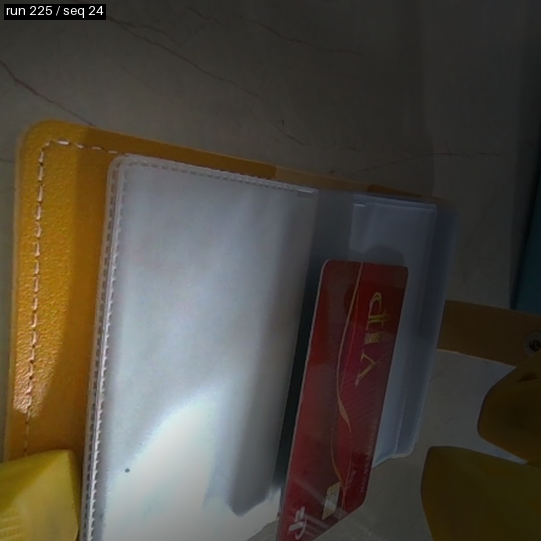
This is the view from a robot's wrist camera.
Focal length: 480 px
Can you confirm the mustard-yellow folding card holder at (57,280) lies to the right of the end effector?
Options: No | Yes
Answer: No
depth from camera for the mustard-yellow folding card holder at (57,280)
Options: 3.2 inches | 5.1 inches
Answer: 3.2 inches
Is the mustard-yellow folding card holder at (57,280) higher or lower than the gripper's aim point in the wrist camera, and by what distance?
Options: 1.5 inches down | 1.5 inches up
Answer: 1.5 inches up
